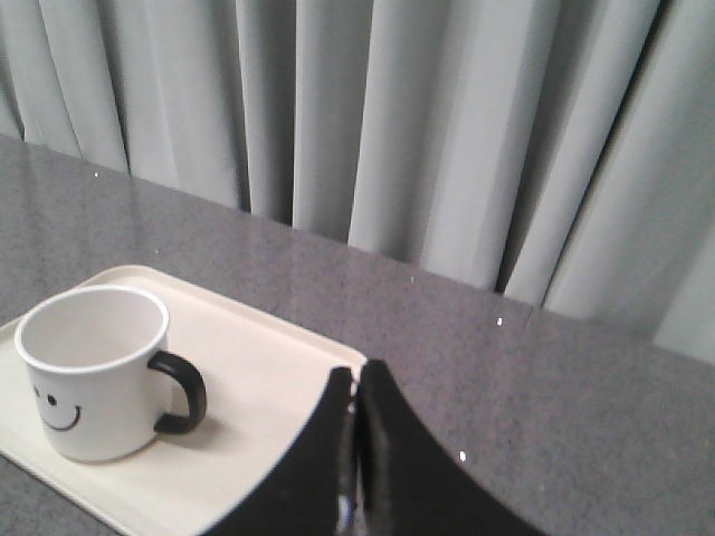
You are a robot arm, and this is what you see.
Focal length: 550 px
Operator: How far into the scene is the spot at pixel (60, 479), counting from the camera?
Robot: About 14.5 in from the camera.
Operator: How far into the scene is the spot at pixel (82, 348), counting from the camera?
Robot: About 16.1 in from the camera.
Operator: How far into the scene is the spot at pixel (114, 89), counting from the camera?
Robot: About 30.1 in from the camera.
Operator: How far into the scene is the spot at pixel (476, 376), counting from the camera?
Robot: About 19.6 in from the camera.
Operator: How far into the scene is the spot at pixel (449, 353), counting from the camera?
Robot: About 20.5 in from the camera.
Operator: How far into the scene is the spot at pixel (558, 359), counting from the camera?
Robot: About 20.9 in from the camera.
